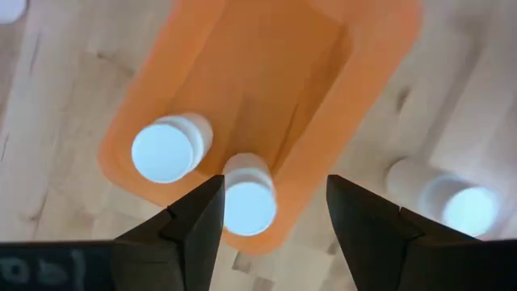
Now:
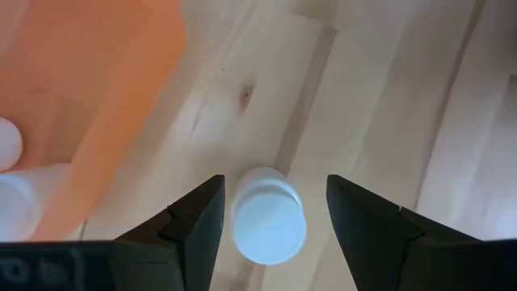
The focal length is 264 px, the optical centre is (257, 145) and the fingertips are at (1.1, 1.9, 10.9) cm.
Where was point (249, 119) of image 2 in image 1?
[402, 119]
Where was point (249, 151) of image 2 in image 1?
[398, 146]
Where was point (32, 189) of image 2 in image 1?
[271, 181]
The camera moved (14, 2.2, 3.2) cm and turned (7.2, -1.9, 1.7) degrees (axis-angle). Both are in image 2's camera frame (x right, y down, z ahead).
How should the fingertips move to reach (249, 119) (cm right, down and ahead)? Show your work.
Same point in image 1: (402, 119)
Lens distortion: small
Corrected for the turn = (402, 119) rotated by (-7.2, 1.9, -1.7) degrees = (412, 148)
Disparity in x = 412 - 249 = 163 px
Pixels from centre = 412 - 257 = 155 px
Depth = (focal length × move right - pixels from centre × move ahead) / disparity = (264 × 14 - 155 × 3.2) / 163 = (3696 - 496) / 163 = 3200 / 163 = 19.6 cm
Right of the camera = (x - centre x) × depth / focal length = (249 - 257) × 19.6 / 264 = -0.6 cm
Down from the camera = (y - centre y) × depth / focal length = (119 - 145) × 19.6 / 264 = -1.9 cm
Offset = (right, down, depth) - fingertips = (-0.6, -1.9, 19.6) - (1.1, 1.9, 10.9) = (-1.7, -3.8, 8.7) cm
Between the fingers? no
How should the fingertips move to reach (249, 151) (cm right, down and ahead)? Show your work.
Same point in image 1: (398, 146)
Lens distortion: small
Corrected for the turn = (398, 146) rotated by (-7.2, 1.9, -1.7) degrees = (411, 175)
Disparity in x = 411 - 249 = 162 px
Pixels from centre = 411 - 257 = 154 px
Depth = (focal length × move right - pixels from centre × move ahead) / disparity = (264 × 14 - 154 × 3.2) / 162 = (3696 - 492.8) / 162 = 3203.2 / 162 = 19.8 cm
Right of the camera = (x - centre x) × depth / focal length = (249 - 257) × 19.8 / 264 = -0.6 cm
Down from the camera = (y - centre y) × depth / focal length = (151 - 145) × 19.8 / 264 = 0.5 cm
Offset = (right, down, depth) - fingertips = (-0.6, 0.5, 19.8) - (1.1, 1.9, 10.9) = (-1.7, -1.4, 8.9) cm
Between the fingers? no
